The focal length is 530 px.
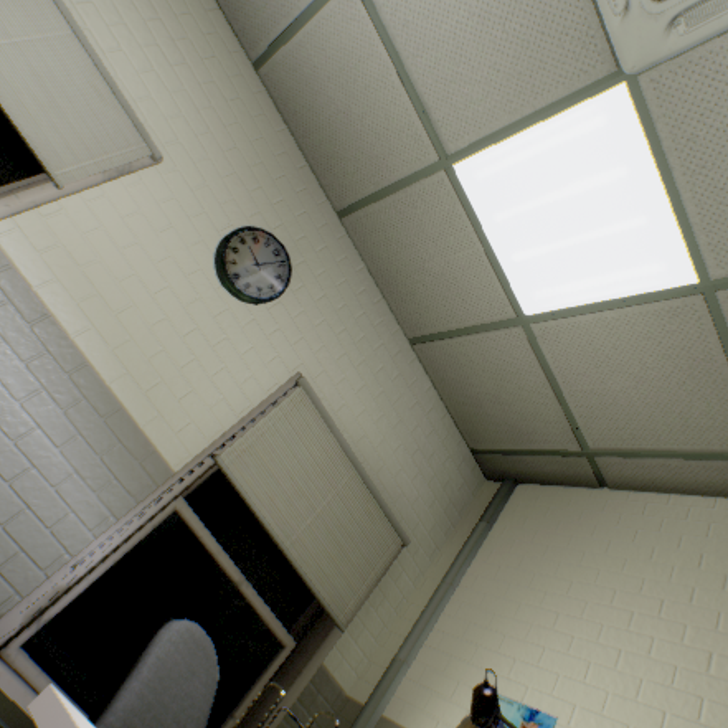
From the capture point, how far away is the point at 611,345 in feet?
8.83

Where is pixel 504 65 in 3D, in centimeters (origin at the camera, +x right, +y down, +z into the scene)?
(63, -134, 220)

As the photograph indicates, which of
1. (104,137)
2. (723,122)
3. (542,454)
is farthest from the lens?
(542,454)

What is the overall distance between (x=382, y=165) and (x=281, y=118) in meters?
0.80

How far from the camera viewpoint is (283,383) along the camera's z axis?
3.14 m

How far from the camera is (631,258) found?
2339 millimetres

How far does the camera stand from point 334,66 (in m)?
2.79

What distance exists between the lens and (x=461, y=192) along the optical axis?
2749 mm

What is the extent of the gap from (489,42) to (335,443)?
90.2 inches

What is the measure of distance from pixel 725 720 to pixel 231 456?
7.91ft

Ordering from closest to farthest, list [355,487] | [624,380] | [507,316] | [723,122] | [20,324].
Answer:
[723,122]
[20,324]
[624,380]
[507,316]
[355,487]

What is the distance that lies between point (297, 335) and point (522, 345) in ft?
4.42

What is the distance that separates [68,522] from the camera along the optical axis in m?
2.47

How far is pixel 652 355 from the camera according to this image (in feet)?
8.43

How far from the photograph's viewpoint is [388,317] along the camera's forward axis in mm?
3680

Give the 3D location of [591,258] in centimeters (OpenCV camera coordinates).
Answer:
(114, -53, 247)

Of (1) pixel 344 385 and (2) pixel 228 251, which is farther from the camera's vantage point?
(1) pixel 344 385

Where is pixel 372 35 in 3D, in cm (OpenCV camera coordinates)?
(5, -166, 253)

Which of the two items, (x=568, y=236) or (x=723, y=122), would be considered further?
(x=568, y=236)

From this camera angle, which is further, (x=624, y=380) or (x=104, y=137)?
(x=624, y=380)

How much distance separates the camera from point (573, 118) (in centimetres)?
214

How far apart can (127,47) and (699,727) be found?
4.03 metres

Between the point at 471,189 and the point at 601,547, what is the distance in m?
2.17
